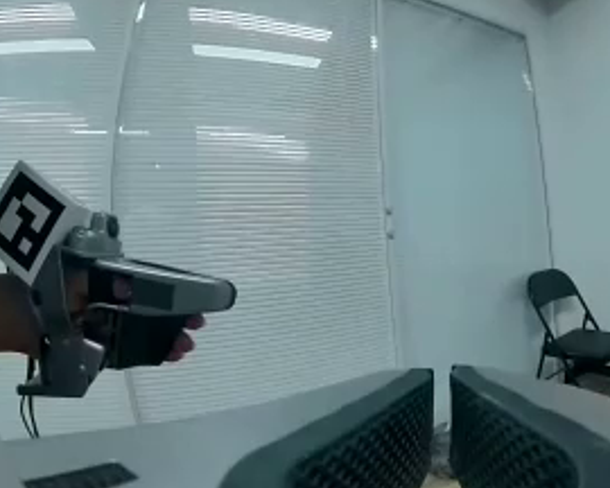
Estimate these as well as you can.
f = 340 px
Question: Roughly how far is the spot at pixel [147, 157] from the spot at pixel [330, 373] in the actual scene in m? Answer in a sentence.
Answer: The estimated distance from the spot at pixel [330, 373] to the spot at pixel [147, 157] is 1.15 m.

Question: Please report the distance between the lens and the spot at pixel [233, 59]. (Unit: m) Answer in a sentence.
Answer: From the viewpoint of this photo, the spot at pixel [233, 59] is 1.43 m away.

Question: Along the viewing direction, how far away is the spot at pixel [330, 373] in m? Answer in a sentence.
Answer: The range from the camera to the spot at pixel [330, 373] is 1.51 m.

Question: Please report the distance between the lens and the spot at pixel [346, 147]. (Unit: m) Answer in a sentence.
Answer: The spot at pixel [346, 147] sits 1.52 m from the camera.

